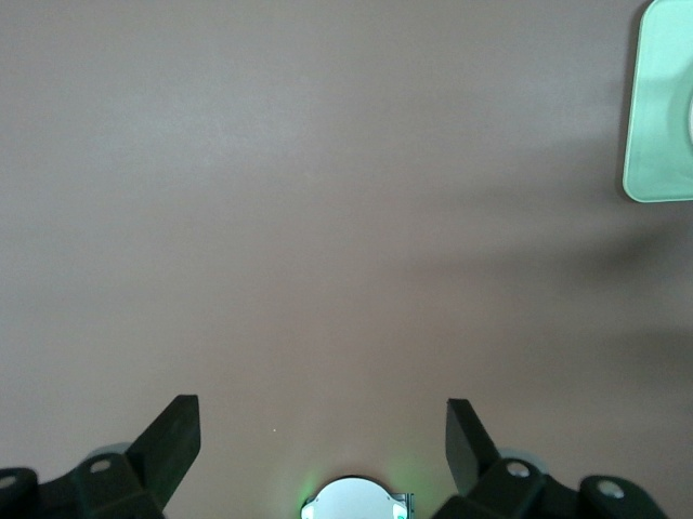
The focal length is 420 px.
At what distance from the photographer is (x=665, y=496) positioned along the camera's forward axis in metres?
0.720

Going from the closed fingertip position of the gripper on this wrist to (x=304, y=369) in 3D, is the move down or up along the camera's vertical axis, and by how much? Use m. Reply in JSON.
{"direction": "down", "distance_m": 0.109}

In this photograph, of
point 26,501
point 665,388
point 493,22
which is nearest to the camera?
point 26,501

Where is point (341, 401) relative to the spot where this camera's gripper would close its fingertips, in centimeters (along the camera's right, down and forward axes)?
(-0.3, 16.6, 53.0)

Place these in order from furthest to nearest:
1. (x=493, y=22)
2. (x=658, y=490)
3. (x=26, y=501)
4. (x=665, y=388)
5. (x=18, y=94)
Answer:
(x=658, y=490), (x=665, y=388), (x=18, y=94), (x=493, y=22), (x=26, y=501)

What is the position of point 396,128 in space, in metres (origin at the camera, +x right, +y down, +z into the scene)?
(0.065, -0.190, 0.584)

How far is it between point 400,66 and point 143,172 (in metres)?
0.395

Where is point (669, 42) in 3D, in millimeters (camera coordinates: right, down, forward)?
(417, -290, 545)

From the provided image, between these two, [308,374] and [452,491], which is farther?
[452,491]

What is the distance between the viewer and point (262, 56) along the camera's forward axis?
0.566 meters

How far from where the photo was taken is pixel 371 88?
0.572 m

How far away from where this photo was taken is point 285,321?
2.170 feet

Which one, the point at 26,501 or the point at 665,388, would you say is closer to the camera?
the point at 26,501

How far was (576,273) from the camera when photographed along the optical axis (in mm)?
629

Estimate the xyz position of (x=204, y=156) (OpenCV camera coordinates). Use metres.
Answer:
(-0.209, -0.155, 0.601)

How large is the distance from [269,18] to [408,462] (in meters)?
0.720

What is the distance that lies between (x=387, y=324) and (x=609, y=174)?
0.388 metres

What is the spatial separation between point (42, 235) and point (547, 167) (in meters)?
0.758

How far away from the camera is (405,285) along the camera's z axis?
2.104ft

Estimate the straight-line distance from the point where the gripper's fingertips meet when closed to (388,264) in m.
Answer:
0.478

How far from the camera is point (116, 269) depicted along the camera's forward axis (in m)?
0.648

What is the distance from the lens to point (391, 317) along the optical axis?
655 millimetres

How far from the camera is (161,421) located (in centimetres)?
12.9

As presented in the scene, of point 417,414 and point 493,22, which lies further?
point 417,414

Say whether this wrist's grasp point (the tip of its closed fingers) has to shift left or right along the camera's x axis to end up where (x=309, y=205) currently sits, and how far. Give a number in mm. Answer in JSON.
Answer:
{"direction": "left", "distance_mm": 49}

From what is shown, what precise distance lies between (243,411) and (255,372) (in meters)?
0.078

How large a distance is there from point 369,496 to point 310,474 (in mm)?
110
